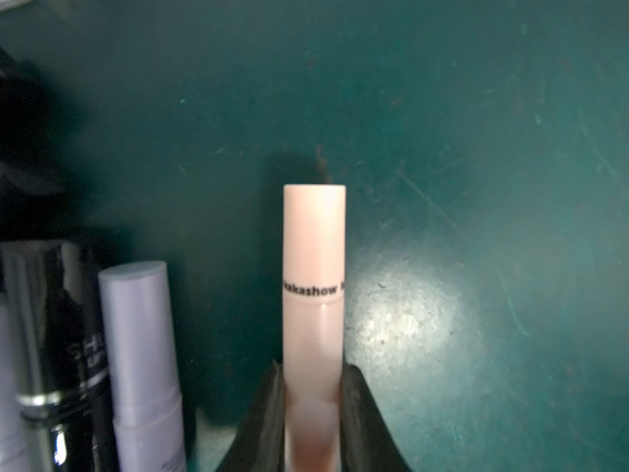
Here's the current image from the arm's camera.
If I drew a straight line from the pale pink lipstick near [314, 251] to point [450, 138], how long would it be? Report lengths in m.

about 0.061 m

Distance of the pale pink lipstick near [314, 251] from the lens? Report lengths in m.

about 0.075 m

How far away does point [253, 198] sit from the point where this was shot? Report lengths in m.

about 0.088 m

